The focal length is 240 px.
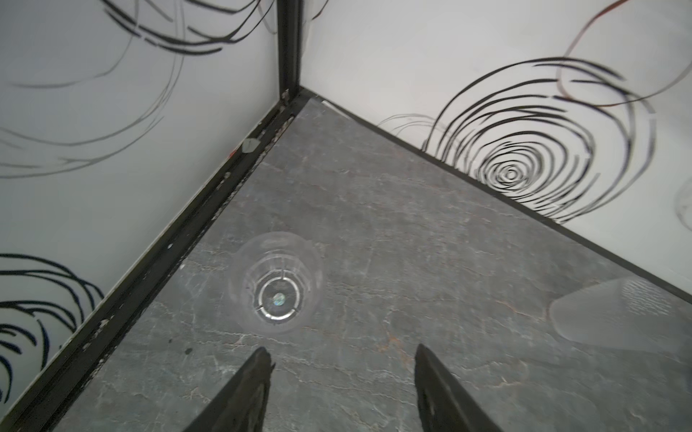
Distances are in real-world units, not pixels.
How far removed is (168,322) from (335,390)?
0.188m

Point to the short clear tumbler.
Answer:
(275, 282)

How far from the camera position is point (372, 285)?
1.039 ft

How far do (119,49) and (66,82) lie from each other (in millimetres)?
46

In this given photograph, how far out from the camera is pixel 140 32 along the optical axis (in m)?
0.206

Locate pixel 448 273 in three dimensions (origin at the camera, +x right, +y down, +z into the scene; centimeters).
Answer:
(15.0, 7.3, 34.8)

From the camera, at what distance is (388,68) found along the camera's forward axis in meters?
0.396

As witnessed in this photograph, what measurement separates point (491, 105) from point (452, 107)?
57mm

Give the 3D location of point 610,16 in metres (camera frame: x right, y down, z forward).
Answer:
(0.292, -0.209, 0.266)

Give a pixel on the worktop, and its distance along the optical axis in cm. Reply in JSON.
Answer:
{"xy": [412, 243], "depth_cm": 35.6}

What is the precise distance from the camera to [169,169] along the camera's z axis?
0.969 ft

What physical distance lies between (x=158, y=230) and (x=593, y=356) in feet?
2.057

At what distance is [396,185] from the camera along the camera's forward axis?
39.3cm

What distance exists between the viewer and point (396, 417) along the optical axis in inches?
10.35

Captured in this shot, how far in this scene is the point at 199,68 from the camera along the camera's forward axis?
0.275m

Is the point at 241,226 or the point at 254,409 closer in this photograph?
the point at 254,409

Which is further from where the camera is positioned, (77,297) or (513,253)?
(513,253)

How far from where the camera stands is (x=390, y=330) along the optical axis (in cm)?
29.8

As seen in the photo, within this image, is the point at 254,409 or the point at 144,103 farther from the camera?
the point at 144,103
